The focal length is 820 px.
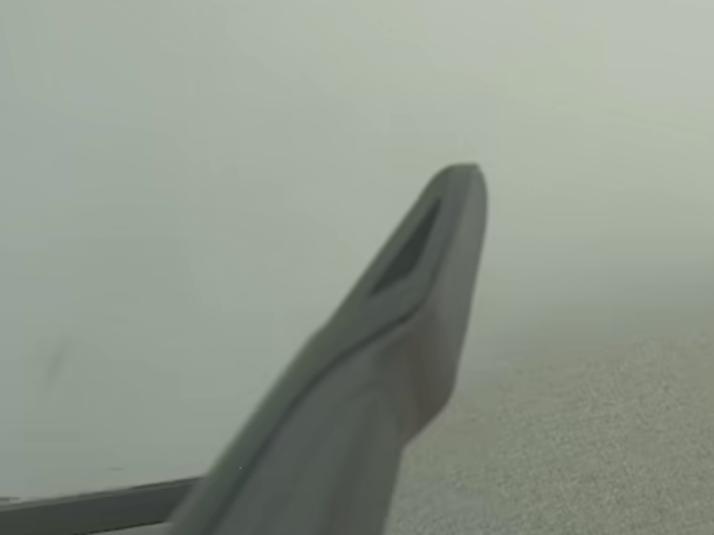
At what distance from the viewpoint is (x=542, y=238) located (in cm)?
63.0

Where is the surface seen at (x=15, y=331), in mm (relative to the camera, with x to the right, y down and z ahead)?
(-230, 43, 664)

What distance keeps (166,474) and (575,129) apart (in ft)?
1.458

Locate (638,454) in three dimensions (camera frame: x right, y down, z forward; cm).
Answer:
(11.7, 8.2, 33.9)

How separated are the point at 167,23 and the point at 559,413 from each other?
0.333 metres

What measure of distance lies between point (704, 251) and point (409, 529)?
0.407 metres

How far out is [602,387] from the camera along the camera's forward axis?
38.2 centimetres

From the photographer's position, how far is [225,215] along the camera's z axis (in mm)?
613

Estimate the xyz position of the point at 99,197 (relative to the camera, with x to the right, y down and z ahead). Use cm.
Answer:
(-16.1, -4.7, 60.2)

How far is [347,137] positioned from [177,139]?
10.5 cm

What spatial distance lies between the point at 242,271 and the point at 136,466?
0.214 m

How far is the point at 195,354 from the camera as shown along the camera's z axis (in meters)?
0.684

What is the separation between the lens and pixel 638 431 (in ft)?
1.153

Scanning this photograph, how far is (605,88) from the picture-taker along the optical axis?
0.555 metres

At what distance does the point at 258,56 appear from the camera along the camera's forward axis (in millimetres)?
545

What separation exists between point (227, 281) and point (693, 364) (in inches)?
14.29

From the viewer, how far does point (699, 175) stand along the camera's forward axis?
1.959 ft

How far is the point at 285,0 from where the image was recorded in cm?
52.4
